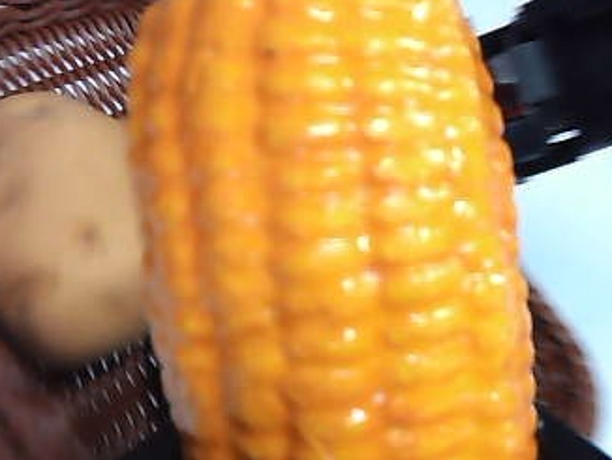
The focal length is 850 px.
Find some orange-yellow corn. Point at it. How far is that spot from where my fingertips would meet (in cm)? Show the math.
Where the fingertips would meet: pixel (363, 424), depth ≈ 13.3 cm
Orange-yellow corn: pixel (329, 308), depth ≈ 8.8 cm
Forward = object depth - fingertip depth = 8.8 - 13.3 = -4.5 cm
Right of the fingertips ≈ -0.3 cm
Down from the fingertips ≈ -2.1 cm
Distance = √(forward² + right² + down²) = √((-4.5)² + (-0.3)² + (-2.1)²) = 5.0 cm
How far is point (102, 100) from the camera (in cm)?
39.1
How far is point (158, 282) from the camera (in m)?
0.096
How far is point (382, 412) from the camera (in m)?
0.090
